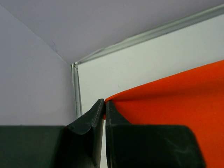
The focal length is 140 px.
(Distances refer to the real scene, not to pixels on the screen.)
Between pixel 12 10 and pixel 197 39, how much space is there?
2.341ft

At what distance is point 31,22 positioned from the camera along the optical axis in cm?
49.7

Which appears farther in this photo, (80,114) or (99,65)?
(99,65)

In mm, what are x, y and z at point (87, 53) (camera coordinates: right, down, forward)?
(-122, -172, 732)

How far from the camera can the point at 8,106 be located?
34.9 cm

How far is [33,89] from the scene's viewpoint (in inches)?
17.81

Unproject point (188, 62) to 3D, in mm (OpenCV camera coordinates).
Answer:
(321, -100, 559)

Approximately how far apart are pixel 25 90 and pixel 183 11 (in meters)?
0.711

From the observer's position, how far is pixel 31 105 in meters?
0.424

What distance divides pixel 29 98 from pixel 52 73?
0.615ft

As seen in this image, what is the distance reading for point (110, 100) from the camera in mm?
136

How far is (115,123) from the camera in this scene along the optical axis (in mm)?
82

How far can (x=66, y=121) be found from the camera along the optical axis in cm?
58.8

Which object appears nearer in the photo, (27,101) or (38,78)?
(27,101)

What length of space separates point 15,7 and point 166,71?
0.592 m

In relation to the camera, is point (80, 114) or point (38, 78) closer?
point (38, 78)

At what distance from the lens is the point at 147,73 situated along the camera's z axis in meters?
0.598
